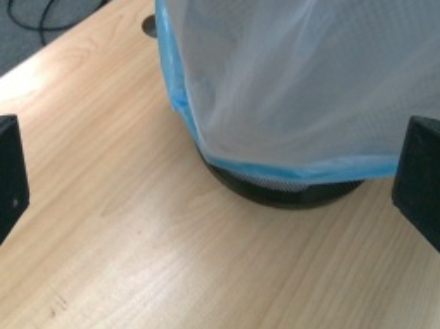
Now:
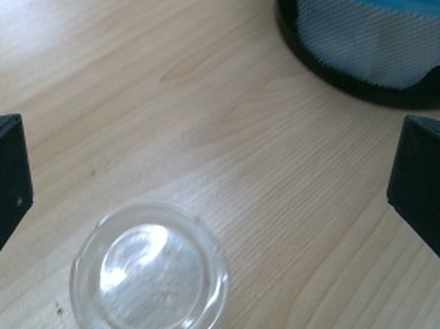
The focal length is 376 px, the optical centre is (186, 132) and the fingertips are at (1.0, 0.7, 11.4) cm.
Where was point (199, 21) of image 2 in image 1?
[129, 150]
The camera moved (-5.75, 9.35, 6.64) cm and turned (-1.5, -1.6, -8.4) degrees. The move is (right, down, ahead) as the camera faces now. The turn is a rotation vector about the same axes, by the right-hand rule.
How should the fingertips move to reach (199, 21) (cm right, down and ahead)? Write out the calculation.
Match in image 1: (129, 150)
Lens distortion: small
With the camera's turn undone = (129, 150) rotated by (1.5, 1.6, 8.4) degrees = (138, 132)
Disparity in y = 132 - 21 = 111 px
Pixels from centre = 132 - 132 = 0 px
Depth = (focal length * move down - pixels from centre * move ahead) / disparity = (376 * 9.35 - 0 * 6.64) / 111 = (3515.6 - 0) / 111 = 3515.6 / 111 = 31.7 cm
Right of the camera = (x - centre x) * depth / focal length = (199 - 186) * 31.7 / 376 = 1.1 cm
Down from the camera = (y - centre y) * depth / focal length = (21 - 132) * 31.7 / 376 = -9.4 cm
Offset = (right, down, depth) - fingertips = (1.1, -9.4, 31.7) - (1.0, 0.7, 11.4) = (0.1, -10.1, 20.3) cm
If I closed now, would that point be between the fingertips? no
